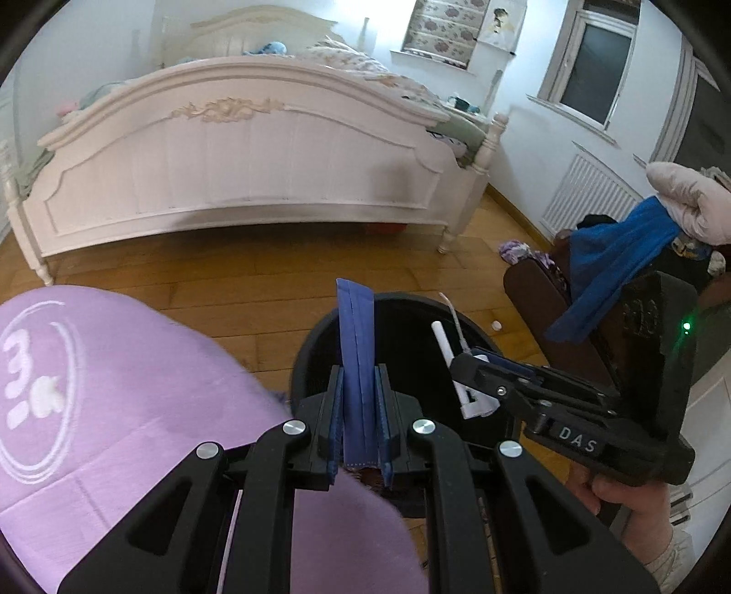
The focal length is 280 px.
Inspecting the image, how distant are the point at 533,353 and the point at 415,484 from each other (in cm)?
118.0

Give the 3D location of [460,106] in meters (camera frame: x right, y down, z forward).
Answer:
(0.789, -1.549, 1.693)

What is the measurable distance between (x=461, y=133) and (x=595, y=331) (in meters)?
0.898

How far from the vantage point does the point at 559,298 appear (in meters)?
0.898

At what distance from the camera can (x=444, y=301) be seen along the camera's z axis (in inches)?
42.54

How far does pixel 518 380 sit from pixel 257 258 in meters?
1.026

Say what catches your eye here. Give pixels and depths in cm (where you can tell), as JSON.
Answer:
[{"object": "purple cloth", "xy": [115, 389]}, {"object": "wooden floor", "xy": [255, 270], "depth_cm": 97.8}, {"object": "white bed", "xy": [238, 165], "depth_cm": 73.4}]

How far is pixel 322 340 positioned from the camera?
0.314m

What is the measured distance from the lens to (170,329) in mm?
153

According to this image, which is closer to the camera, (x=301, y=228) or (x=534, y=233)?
(x=301, y=228)

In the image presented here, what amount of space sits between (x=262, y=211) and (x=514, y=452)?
0.985 meters

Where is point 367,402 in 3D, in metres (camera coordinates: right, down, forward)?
(0.003, 0.039, 0.109)

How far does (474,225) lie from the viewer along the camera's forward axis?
1621 mm

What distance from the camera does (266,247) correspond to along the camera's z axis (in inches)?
41.98

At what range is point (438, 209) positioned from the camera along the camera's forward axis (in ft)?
3.679

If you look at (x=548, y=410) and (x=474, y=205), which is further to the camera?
(x=474, y=205)

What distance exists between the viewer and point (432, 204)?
1092mm

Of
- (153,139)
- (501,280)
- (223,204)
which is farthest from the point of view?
(501,280)
